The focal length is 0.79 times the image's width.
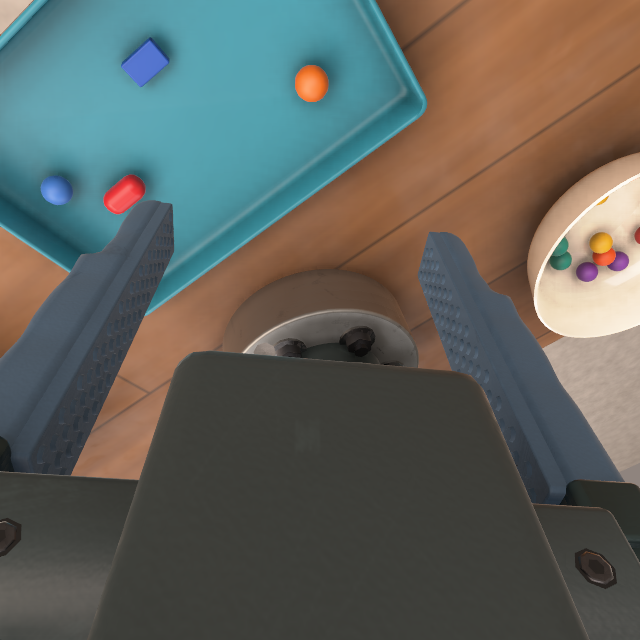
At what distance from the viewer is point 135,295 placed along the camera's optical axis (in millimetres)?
125

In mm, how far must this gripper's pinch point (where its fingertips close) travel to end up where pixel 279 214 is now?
142

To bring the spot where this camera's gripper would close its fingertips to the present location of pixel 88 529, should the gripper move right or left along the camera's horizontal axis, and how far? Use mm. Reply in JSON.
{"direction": "left", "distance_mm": 19}

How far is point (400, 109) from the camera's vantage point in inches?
11.34

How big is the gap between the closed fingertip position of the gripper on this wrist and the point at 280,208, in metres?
0.145

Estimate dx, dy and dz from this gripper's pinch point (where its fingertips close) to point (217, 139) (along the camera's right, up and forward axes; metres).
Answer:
(-0.051, 0.076, 0.122)

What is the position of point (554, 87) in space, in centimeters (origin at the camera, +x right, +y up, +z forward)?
(14.2, 14.0, 31.0)

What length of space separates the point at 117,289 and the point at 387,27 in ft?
0.656

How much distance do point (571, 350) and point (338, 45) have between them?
191.5 cm

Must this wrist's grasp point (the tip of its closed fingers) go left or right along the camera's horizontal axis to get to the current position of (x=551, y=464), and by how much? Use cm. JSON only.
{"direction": "right", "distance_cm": 4.6}

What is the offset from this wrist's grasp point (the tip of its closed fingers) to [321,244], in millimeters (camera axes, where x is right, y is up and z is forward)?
(7, 27, 189)

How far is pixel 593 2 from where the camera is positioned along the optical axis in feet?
0.919

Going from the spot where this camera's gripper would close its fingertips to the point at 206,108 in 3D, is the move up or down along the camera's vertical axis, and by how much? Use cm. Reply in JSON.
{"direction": "up", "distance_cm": 8.8}

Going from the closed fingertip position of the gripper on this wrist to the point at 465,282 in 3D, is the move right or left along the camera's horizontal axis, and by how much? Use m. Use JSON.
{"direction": "right", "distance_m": 0.045}

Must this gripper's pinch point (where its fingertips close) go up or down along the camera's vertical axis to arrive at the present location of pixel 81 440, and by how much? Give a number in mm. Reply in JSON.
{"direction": "down", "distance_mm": 48}

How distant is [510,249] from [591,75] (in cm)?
12.7

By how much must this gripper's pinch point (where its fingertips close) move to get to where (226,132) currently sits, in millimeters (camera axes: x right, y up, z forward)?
(-46, 79, 120)

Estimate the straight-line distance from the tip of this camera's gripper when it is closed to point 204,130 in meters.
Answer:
0.153

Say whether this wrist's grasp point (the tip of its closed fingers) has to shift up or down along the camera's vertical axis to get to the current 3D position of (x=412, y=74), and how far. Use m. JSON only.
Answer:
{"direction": "up", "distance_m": 0.099}

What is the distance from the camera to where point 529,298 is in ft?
1.429
